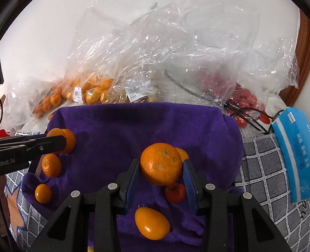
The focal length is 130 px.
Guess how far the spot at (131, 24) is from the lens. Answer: Relative to the camera, the spot at (131, 24) sits at a depth of 19.6 centimetres.
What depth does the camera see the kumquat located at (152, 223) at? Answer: Measured from the camera, the kumquat located at (152, 223) is 9.8 centimetres away.
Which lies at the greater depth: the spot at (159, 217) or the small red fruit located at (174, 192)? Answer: Depth comparison of the spot at (159, 217) and the small red fruit located at (174, 192): the farther is the small red fruit located at (174, 192).
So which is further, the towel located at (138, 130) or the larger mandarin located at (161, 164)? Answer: Between the towel located at (138, 130) and the larger mandarin located at (161, 164), the more distant from the lens is the towel.
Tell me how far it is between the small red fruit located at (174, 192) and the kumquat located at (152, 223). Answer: The 3D distance between the small red fruit located at (174, 192) and the kumquat located at (152, 223) comes to 4.2 centimetres.
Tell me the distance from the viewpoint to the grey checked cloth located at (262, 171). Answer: The grey checked cloth located at (262, 171) lies at roughly 13.1 centimetres from the camera.
